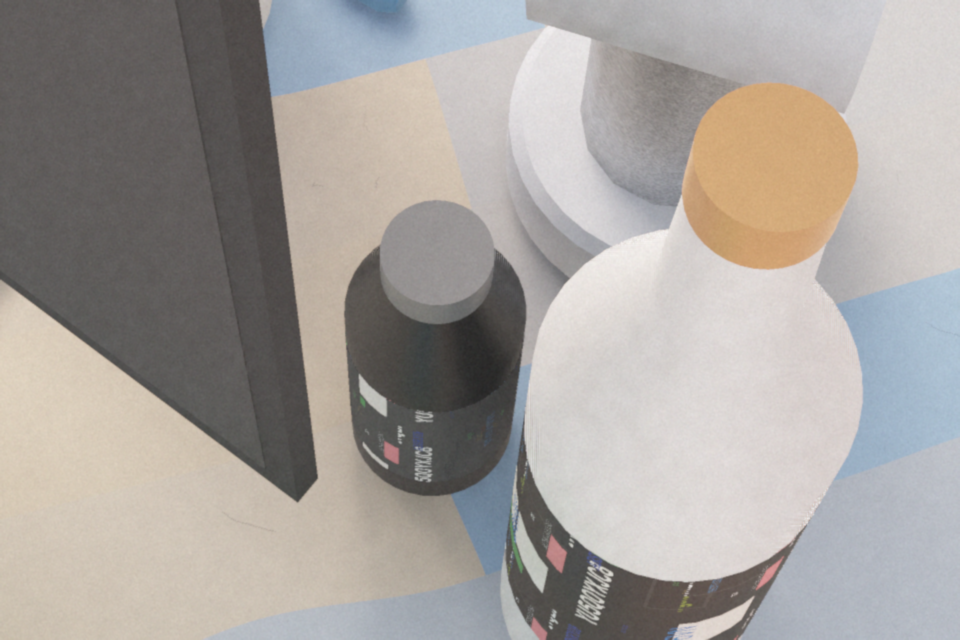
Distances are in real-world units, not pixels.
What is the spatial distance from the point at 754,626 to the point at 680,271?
26.9cm

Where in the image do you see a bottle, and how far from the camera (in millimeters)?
(690, 394), 457 millimeters

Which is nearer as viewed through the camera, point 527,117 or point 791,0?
point 791,0

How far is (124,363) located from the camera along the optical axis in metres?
0.54

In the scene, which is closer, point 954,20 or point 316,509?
point 316,509

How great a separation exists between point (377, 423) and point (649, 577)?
140mm

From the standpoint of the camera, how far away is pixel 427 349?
588 millimetres

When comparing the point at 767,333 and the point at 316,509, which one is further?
the point at 316,509

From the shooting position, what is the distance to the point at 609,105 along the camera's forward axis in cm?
65.3

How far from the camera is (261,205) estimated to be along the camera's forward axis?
382 millimetres

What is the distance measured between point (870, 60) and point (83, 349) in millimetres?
281

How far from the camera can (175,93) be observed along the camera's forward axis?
1.167ft

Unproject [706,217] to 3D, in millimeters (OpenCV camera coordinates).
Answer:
(41, -19, 399)

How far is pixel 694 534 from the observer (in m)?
0.49

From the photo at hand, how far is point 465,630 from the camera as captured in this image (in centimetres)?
66.8

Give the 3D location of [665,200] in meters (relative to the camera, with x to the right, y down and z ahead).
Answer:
(0.058, -0.037, 0.682)

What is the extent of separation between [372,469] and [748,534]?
0.709ft

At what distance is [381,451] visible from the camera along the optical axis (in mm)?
659
